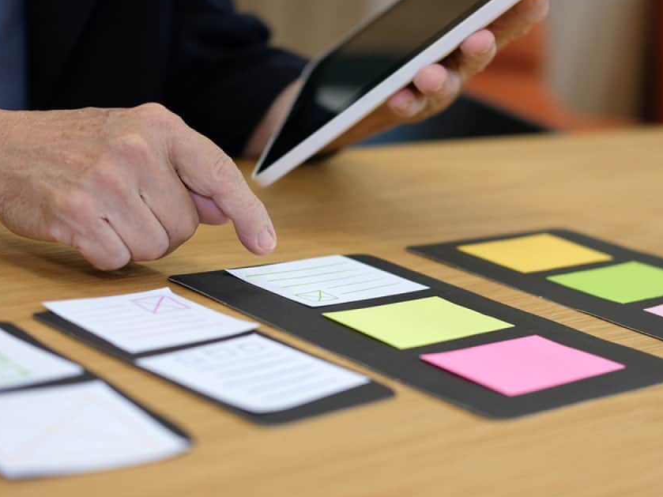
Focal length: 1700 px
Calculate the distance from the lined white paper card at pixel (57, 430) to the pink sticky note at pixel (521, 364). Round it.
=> 25 cm
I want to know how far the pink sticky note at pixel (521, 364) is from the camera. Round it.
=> 86 cm
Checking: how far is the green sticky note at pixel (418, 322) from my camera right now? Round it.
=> 91 cm
